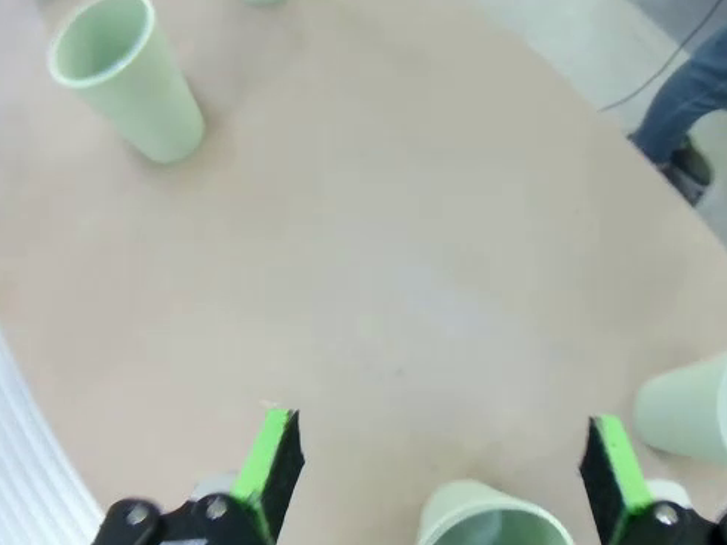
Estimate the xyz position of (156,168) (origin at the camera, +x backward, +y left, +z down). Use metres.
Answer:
(-0.479, 0.201, -0.099)

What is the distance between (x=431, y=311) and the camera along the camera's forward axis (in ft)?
1.424

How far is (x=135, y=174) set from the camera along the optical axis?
1.574ft

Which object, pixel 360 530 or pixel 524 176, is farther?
pixel 524 176

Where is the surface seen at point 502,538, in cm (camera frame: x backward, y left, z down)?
(-36.0, -10.2, 20.4)

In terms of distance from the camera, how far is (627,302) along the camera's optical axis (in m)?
0.425

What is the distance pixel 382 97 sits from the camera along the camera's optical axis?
1.580ft

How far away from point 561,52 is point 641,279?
4.473ft

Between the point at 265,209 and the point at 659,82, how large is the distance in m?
1.580

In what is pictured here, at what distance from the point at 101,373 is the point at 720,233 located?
1.621 meters

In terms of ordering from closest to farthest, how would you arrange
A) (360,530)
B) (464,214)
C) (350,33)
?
1. (360,530)
2. (464,214)
3. (350,33)

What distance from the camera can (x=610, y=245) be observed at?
0.437m

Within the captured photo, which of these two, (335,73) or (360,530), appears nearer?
(360,530)

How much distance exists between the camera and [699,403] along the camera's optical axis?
28.4 cm

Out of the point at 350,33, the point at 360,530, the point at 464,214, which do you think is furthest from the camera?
the point at 350,33

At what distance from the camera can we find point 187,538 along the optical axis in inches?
3.56

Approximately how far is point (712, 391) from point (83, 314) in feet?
1.672

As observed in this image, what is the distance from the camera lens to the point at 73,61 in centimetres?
35.8

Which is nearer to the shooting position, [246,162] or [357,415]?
[357,415]

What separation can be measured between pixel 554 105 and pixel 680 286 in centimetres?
21.0

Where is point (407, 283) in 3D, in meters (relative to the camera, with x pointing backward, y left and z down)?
(-0.441, -0.037, 0.009)

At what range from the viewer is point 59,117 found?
0.503 metres

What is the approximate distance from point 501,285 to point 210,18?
41.1cm
